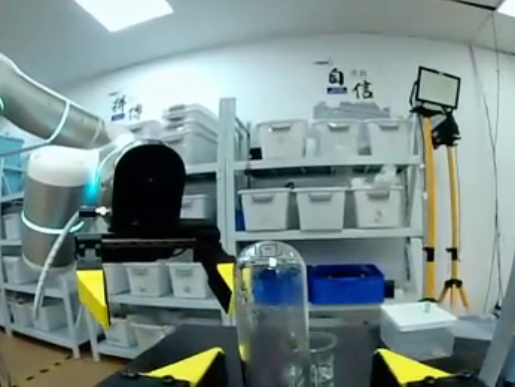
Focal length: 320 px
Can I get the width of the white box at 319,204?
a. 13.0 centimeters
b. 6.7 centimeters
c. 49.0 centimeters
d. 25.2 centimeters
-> d.
